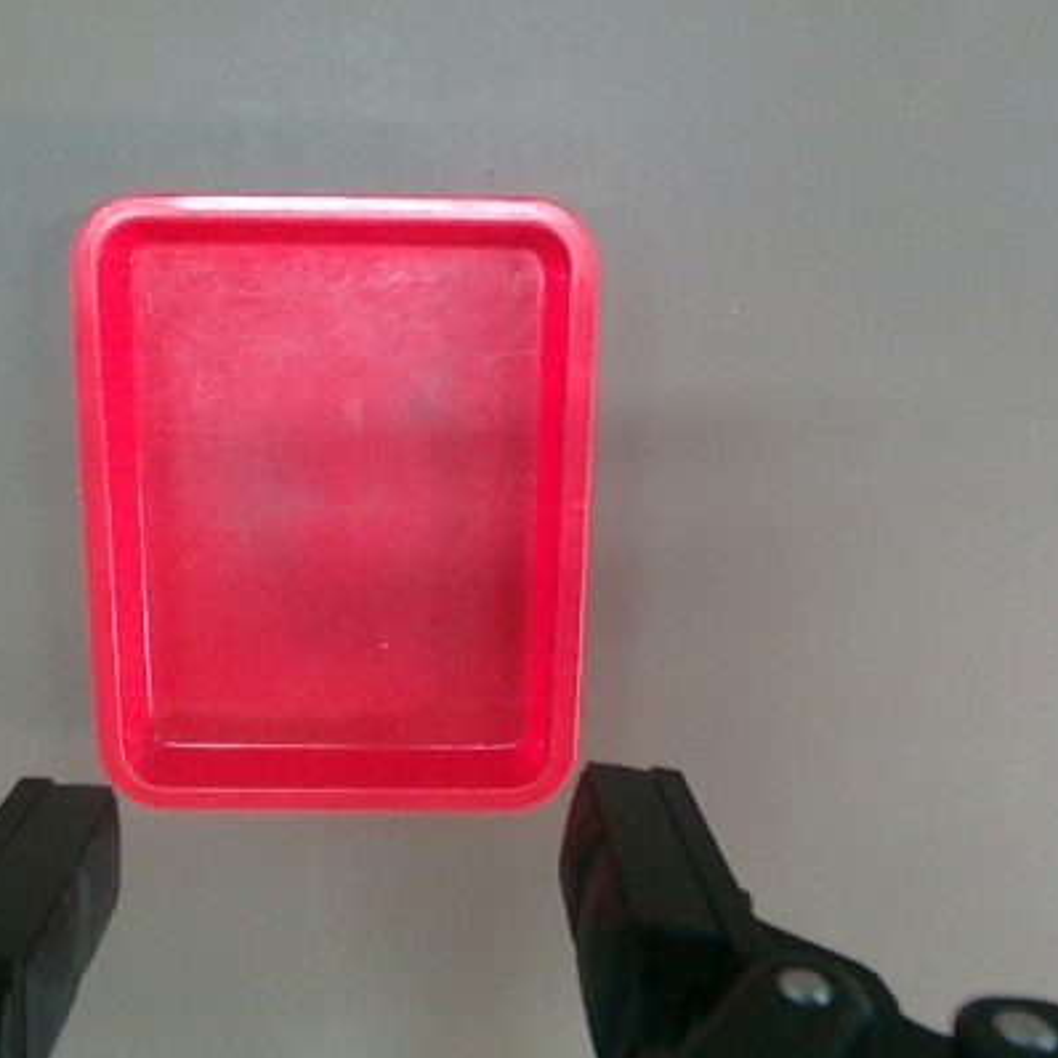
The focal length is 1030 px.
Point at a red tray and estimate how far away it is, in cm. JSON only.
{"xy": [336, 389], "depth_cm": 55.5}
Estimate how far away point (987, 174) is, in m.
0.536
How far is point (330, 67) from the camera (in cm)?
52.2
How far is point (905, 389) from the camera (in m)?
0.558
